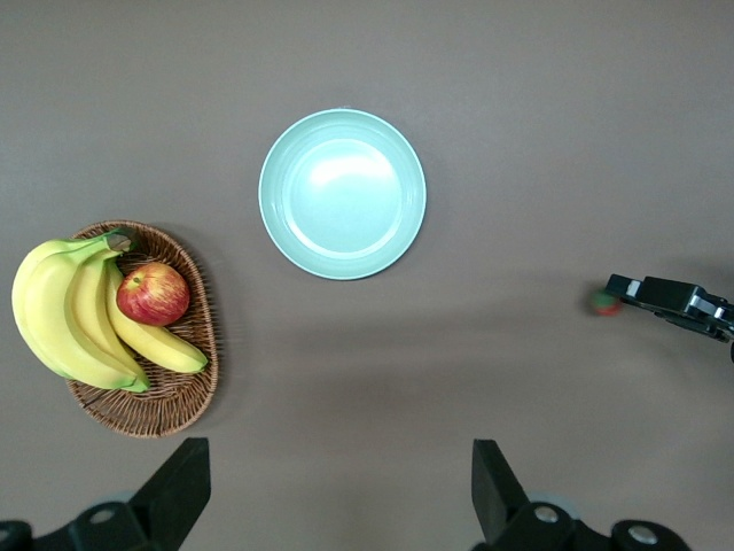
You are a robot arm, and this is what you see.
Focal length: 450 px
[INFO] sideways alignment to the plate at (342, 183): 25 millimeters to the left
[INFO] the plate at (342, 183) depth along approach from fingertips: 389 millimeters
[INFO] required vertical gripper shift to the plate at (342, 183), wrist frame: 147 millimeters up
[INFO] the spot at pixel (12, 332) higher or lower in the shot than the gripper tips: higher
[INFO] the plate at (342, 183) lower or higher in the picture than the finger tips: higher
